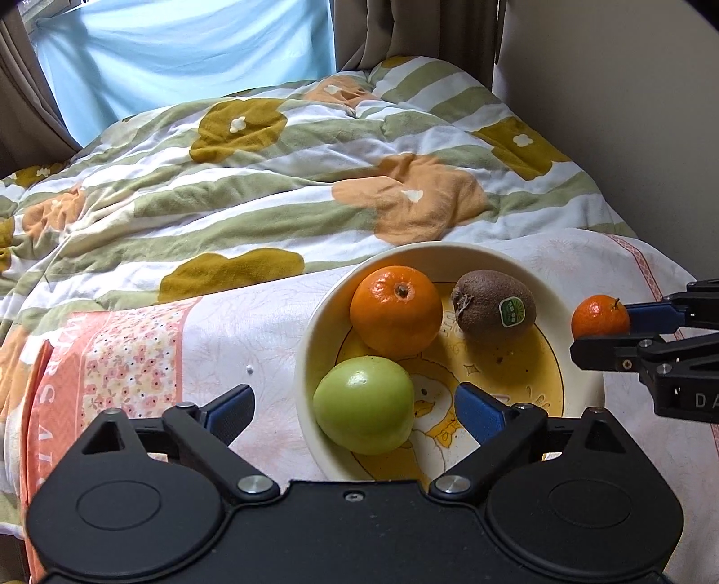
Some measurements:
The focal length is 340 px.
If a robot misplaced the green apple onto the kiwi's location, which direction in the image fixes it, right or left? -> left
Measuring horizontal pixel position from the image's left edge, is the green apple nearer to that edge than the kiwi? -> yes
Would a line sliding down from the top of the photo reach the green apple before the kiwi? -> no
